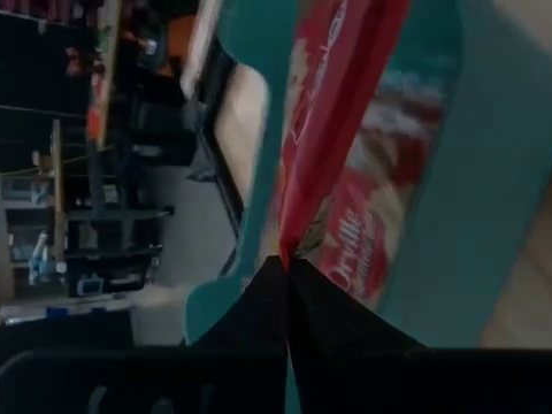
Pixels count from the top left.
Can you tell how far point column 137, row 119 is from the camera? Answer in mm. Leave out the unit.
2543
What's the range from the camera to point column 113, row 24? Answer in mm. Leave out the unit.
2143
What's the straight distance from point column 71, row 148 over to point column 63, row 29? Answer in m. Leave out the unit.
1.053
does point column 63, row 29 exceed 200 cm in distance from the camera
yes
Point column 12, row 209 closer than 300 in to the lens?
yes
